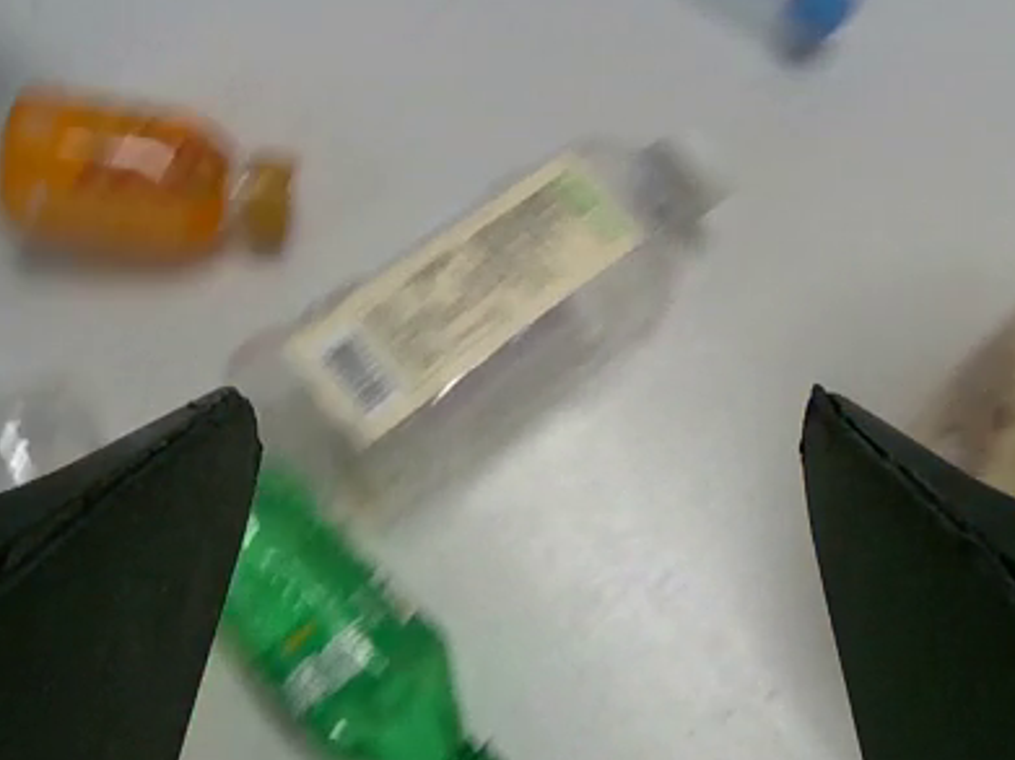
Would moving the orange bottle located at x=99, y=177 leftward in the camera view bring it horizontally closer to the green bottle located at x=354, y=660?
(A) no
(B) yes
A
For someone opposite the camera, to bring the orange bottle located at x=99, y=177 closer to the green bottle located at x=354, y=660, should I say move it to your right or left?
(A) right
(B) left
B
